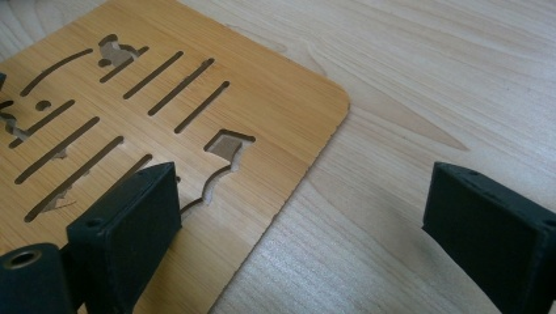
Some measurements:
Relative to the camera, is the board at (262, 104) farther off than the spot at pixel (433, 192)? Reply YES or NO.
YES.
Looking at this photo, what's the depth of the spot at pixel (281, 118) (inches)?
4.9 in, roughly.
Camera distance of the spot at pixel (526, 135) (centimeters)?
Estimated at 13.1 cm.
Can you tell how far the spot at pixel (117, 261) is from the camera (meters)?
I'd say 0.055 m.
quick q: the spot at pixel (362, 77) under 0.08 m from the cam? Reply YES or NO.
NO.
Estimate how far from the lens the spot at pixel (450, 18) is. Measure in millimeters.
It's about 170 mm away.
